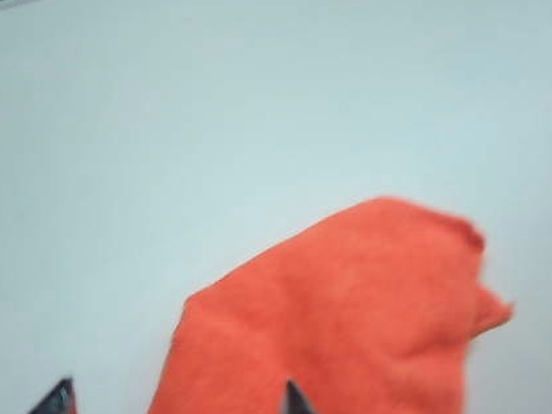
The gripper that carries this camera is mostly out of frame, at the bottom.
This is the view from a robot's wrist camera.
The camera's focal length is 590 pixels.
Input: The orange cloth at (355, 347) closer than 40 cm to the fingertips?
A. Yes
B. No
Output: A.
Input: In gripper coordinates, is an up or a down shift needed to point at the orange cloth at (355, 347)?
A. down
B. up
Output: A.
